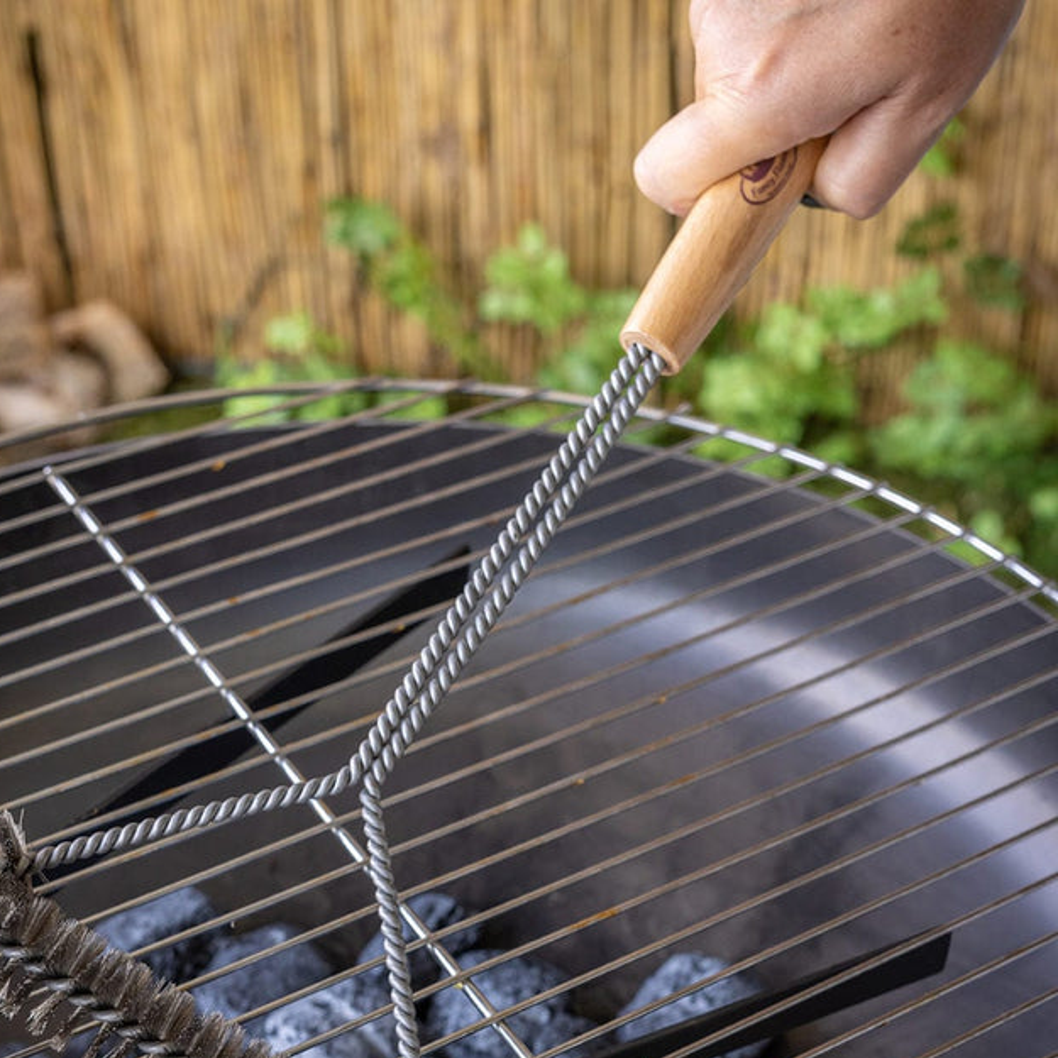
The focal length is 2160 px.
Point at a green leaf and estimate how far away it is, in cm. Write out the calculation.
Location: (881, 310)
Endpoints: (821, 320), (943, 298)
Size in the image = sqrt((943 - 821)^2 + (320 - 298)^2) = 124 px
Physical size: about 9.4 cm
Distance = focal length * physical size / size in the image = 2160 * 9.4 / 124 = 163.7 cm
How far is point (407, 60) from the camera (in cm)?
171.6
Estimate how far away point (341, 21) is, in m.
1.721
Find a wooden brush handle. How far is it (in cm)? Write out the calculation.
Location: (716, 253)
Endpoints: (645, 346), (815, 139)
Size in the image = sqrt((815 - 645)^2 + (346 - 139)^2) = 268 px
Physical size: about 8.9 cm
Distance = focal length * physical size / size in the image = 2160 * 8.9 / 268 = 71.7 cm
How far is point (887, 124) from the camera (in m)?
0.737
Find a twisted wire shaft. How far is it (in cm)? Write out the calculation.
Location: (422, 691)
Endpoints: (43, 867), (645, 352)
Size in the image = sqrt((645 - 43)^2 + (867 - 352)^2) = 792 px
Physical size: about 26.3 cm
Distance = focal length * physical size / size in the image = 2160 * 26.3 / 792 = 71.7 cm
